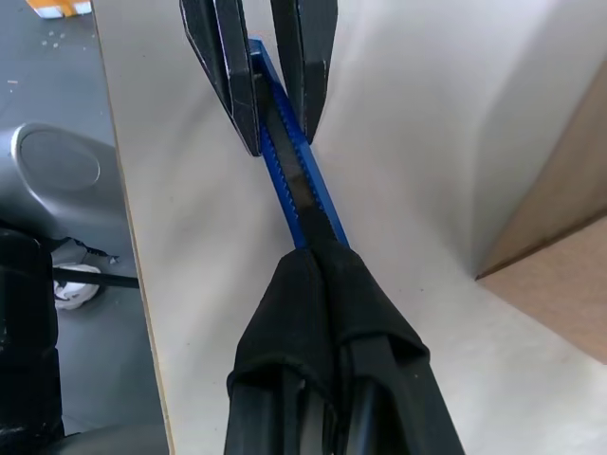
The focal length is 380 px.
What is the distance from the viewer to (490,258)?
0.350 feet

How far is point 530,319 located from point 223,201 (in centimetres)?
9.6

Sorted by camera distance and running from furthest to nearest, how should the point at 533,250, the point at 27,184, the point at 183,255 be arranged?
the point at 27,184, the point at 183,255, the point at 533,250

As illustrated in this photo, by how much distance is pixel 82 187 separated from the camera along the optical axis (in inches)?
11.90

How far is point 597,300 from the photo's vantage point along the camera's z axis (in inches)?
3.03

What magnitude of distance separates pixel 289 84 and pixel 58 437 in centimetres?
25.8

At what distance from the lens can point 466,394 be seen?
9.7 centimetres

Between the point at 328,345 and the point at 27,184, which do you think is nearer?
the point at 328,345

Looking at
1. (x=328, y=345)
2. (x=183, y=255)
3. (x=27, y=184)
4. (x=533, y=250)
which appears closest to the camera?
(x=328, y=345)

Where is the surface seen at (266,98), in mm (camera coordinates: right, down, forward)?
(-10, -41, 117)

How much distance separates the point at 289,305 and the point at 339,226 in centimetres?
4.0

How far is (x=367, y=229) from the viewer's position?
0.115 metres

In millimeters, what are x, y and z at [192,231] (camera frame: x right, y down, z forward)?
(-34, 1, 119)

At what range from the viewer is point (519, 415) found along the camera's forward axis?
0.310 ft

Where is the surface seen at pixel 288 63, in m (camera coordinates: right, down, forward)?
(-0.003, -0.046, 0.106)

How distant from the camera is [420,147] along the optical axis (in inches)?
4.96

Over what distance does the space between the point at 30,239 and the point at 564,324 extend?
0.323 metres

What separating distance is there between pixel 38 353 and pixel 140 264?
19.2cm

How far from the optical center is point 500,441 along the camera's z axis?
93 mm

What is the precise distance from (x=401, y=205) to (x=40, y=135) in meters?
0.292

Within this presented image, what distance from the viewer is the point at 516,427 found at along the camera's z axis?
0.094 meters

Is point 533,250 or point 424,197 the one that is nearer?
point 533,250
